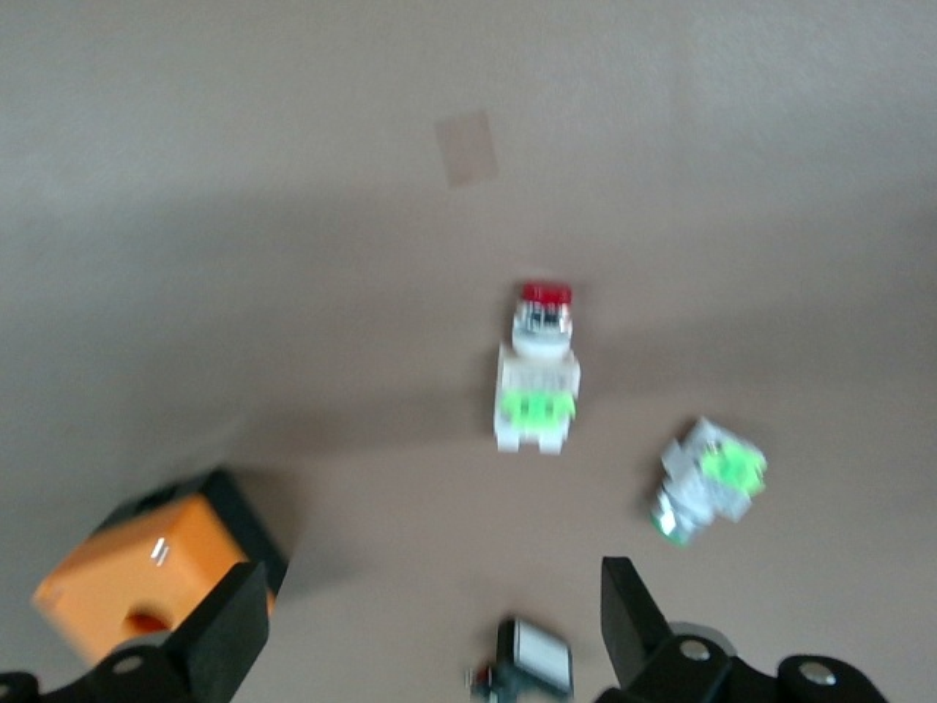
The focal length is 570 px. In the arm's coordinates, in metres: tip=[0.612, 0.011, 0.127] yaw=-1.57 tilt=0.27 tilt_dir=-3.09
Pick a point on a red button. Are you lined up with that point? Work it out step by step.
Red button: at (548, 293)
Going straight down, the gripper lands at: (448, 383)
Error right in the image ≈ 0.049 m
Error up in the image ≈ 0.051 m
Image right, in the arm's axes = (cos(yaw), sin(yaw)) = (cos(-1.57), sin(-1.57)) = (0.001, -1.000)
Image up, in the arm's axes = (-sin(yaw), cos(yaw)) = (1.000, 0.001)
Move = error right · image right + error up · image up = 0.049 · (0.001, -1.000) + 0.051 · (1.000, 0.001) = (0.051, -0.049) m
New position = tip + move = (0.612, 0.011) + (0.051, -0.049) = (0.663, -0.038) m
Distance to move = √(0.051² + (-0.049)²) = 0.071 m
Lined up (within 0.02 m)? 0.071 ≥ 0.02, so no
